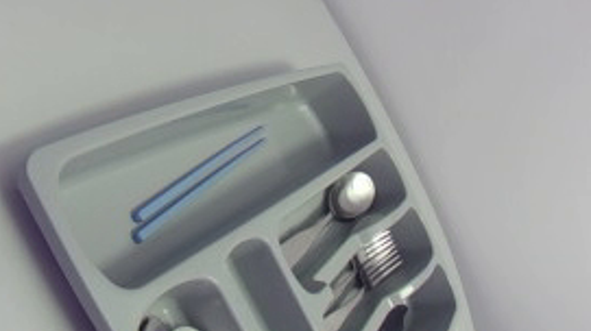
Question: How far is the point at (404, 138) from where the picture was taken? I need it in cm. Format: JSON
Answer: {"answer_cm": 73.7}

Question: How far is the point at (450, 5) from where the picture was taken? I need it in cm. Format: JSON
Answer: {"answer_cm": 65.6}

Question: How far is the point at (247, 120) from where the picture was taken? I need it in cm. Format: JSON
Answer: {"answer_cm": 41.5}

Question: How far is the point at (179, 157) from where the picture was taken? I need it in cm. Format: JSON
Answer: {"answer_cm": 33.1}

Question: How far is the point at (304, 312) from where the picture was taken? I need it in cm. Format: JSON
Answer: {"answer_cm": 29.8}

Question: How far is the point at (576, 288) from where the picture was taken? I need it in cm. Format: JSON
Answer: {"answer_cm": 65.9}

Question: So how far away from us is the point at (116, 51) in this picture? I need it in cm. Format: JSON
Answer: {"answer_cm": 33.0}

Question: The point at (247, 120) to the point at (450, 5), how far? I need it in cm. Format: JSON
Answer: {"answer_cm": 40.4}

